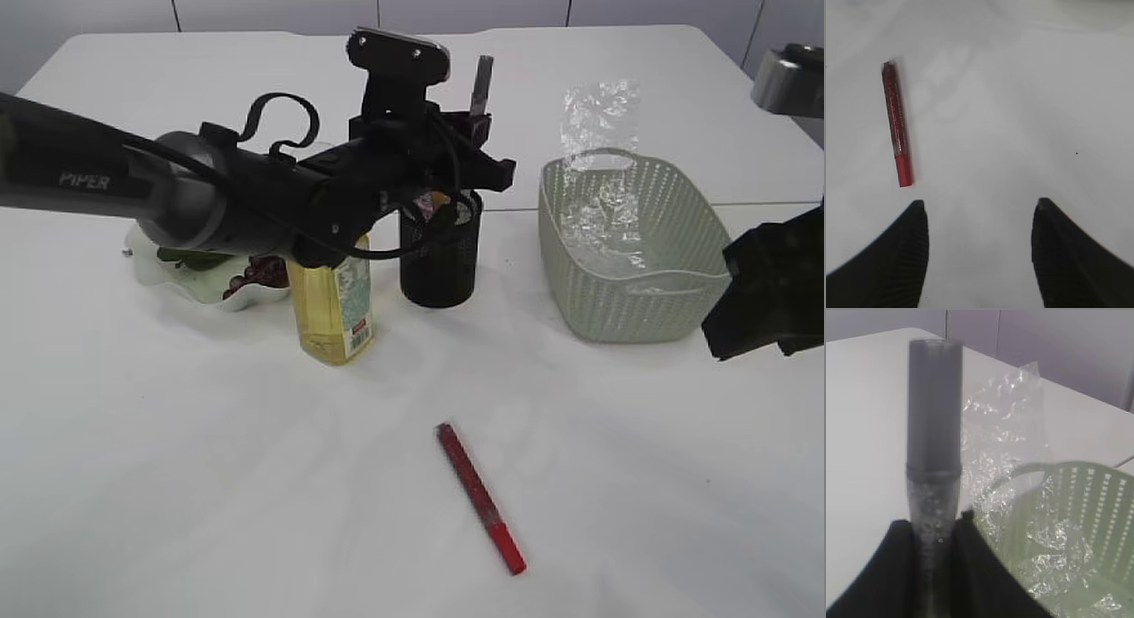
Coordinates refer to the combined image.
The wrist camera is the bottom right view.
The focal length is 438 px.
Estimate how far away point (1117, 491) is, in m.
0.330
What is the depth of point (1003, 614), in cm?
7.6
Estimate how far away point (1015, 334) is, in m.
0.859
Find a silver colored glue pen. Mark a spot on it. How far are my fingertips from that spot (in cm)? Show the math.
Where the fingertips would meet: pixel (934, 566), depth ≈ 12.0 cm
Silver colored glue pen: pixel (933, 462), depth ≈ 10.0 cm
Ahead = object depth - fingertip depth = 10.0 - 12.0 = -2.0 cm
Right of the fingertips ≈ -0.1 cm
Down from the fingertips ≈ -3.0 cm
Straight-line distance = √(ahead² + right² + down²) = √((-2.0)² + (-0.1)² + (-3.0)²) = 3.6 cm
